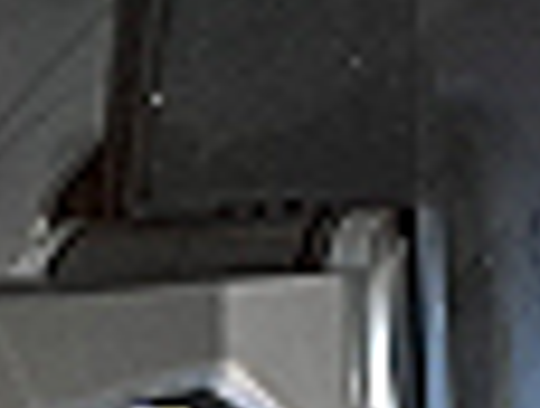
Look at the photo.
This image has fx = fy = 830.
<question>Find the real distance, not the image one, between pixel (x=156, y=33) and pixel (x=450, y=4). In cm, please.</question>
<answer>It comes to 19.4 centimetres.</answer>
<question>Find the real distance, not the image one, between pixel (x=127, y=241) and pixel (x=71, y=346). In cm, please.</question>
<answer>It comes to 20.1 centimetres.</answer>
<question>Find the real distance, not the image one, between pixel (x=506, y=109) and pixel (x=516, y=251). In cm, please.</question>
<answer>It comes to 7.1 centimetres.</answer>
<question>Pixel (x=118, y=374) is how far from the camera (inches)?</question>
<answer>Its depth is about 8.1 inches.</answer>
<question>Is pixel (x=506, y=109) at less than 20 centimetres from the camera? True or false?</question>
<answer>False.</answer>
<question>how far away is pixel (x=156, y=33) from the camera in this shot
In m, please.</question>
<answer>I'd estimate 0.527 metres.</answer>
